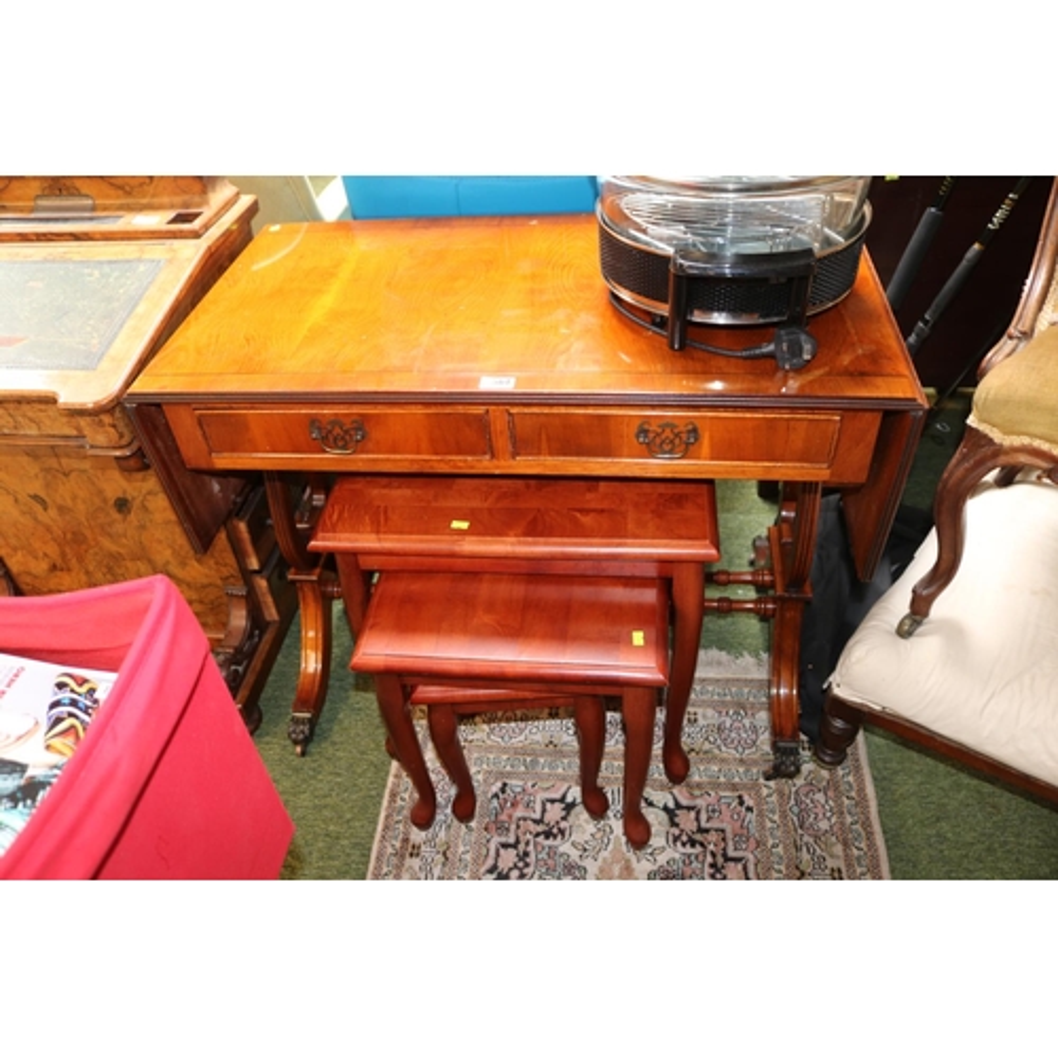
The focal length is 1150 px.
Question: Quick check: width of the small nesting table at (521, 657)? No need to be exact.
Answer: Approx. 0.4 meters.

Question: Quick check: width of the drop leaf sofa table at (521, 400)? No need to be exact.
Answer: Approx. 0.9 meters.

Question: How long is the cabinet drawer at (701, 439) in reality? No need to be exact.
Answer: Approx. 0.4 meters.

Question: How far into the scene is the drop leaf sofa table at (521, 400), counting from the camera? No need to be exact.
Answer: Approx. 1.3 meters.

